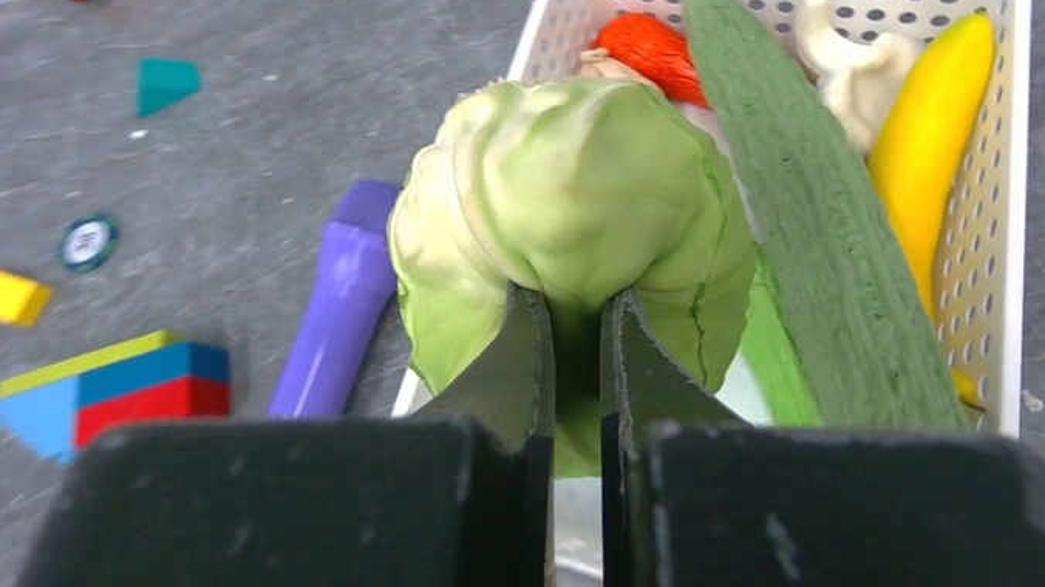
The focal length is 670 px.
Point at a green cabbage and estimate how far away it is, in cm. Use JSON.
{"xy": [580, 193], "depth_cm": 12.5}
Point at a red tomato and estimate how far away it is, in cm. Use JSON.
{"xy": [650, 50], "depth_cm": 35.3}
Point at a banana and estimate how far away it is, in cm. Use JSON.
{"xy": [928, 139], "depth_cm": 28.4}
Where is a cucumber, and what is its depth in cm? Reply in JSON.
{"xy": [820, 201], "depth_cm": 25.6}
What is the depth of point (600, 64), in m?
0.35
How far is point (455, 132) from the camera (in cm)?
14.4
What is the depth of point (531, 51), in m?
0.30
